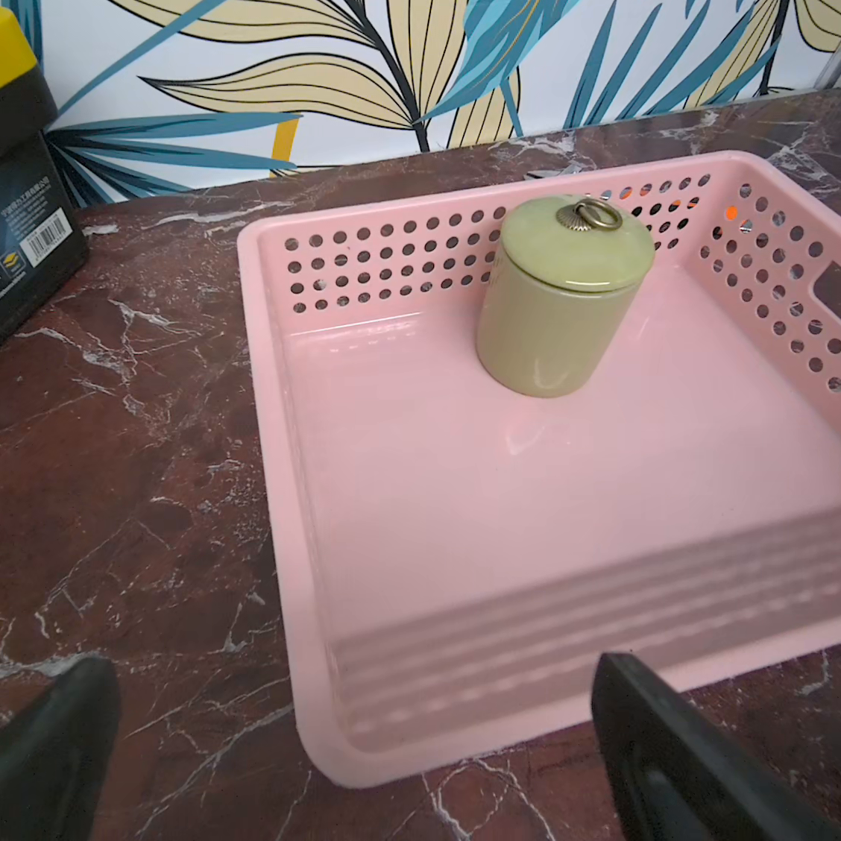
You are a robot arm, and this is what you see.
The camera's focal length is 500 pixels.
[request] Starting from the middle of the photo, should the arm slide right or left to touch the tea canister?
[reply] right
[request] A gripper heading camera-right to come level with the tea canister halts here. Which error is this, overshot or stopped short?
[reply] stopped short
